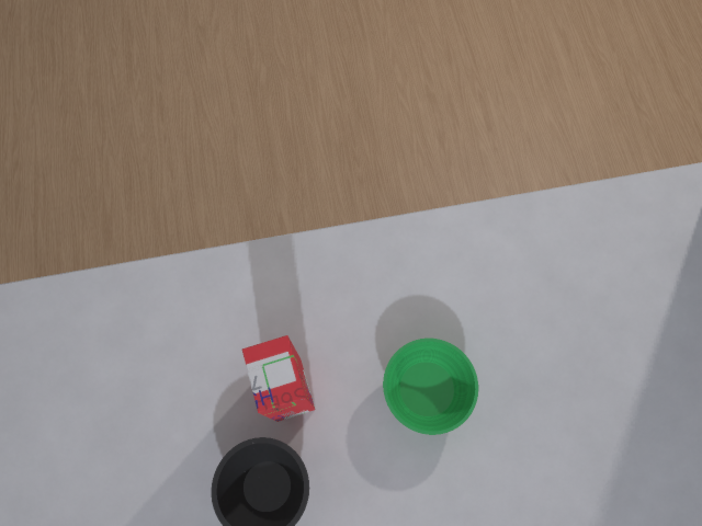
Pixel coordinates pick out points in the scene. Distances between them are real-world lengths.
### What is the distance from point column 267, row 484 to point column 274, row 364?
15.5cm

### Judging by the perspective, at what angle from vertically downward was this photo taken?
18°

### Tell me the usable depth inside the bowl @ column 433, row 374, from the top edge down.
3.0cm

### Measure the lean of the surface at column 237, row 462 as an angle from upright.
21°

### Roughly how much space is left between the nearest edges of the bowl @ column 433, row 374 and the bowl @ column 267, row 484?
9.1cm

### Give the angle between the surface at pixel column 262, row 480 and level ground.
0°

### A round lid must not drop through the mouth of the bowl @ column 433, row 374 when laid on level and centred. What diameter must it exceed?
8.3cm

